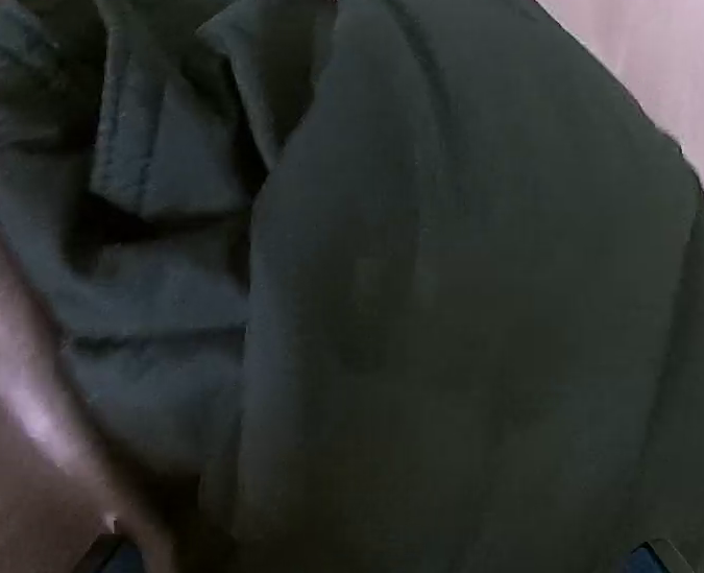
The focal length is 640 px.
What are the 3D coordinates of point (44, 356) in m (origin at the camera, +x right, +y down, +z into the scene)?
(-0.057, 0.011, 0.109)

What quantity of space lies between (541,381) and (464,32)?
3.06 inches

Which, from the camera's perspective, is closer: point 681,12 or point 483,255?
point 483,255

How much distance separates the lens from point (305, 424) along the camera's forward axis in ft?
0.355

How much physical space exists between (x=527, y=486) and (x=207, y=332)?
7.0 cm

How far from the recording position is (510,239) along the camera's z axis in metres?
0.129

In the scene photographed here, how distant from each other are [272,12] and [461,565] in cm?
11.5

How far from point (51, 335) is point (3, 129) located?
1.57 inches

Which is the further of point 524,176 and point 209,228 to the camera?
point 524,176

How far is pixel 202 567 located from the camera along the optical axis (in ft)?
0.366

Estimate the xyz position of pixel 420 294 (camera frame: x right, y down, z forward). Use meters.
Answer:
(0.013, 0.002, 0.120)

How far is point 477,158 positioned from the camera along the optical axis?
12.8cm

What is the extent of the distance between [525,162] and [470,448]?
0.061 metres

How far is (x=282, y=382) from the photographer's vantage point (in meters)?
0.107

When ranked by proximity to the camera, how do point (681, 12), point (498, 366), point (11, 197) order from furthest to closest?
point (681, 12)
point (498, 366)
point (11, 197)

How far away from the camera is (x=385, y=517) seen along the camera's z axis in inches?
4.28

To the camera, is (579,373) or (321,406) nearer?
(321,406)

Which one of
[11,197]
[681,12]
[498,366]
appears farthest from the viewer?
[681,12]

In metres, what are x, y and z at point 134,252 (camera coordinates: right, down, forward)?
(-0.037, -0.007, 0.107)

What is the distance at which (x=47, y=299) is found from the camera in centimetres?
10.6

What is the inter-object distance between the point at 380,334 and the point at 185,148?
0.049 metres

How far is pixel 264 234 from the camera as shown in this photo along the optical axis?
4.36 inches

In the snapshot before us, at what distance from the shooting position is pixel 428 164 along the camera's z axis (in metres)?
0.123
